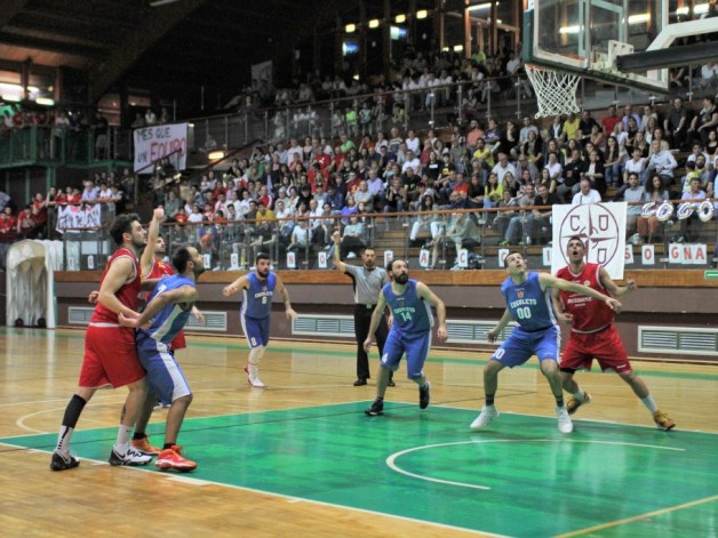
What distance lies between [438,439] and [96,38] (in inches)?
1392

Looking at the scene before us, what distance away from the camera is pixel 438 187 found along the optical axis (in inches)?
1008

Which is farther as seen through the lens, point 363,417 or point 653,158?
point 653,158

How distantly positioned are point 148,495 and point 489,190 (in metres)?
17.2

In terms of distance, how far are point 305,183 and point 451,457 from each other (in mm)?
20078

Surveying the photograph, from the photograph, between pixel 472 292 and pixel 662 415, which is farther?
pixel 472 292

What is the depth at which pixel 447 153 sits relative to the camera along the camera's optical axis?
26218mm

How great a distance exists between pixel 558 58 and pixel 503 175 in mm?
11608

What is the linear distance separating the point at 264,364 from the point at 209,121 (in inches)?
793

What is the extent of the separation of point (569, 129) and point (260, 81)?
727 inches

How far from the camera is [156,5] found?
3900cm

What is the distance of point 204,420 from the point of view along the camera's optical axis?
40.2ft

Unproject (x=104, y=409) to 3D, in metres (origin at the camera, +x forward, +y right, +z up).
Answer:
(13.34, -3.29, -1.82)

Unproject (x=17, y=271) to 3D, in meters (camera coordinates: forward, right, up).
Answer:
(32.18, -10.63, -0.07)

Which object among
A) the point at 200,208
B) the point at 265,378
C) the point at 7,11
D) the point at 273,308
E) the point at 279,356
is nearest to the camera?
the point at 265,378

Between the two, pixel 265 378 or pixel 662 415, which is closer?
pixel 662 415

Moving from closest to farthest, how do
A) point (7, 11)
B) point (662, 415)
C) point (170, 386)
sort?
point (170, 386), point (662, 415), point (7, 11)

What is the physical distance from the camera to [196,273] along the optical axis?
9434mm

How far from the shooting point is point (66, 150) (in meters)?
40.3

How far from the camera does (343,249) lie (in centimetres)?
2408

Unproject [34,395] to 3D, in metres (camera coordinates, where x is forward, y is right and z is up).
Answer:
(14.75, -4.63, -1.81)

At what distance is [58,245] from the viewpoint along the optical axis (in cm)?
3137

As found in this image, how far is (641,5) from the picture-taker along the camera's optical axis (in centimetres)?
1358
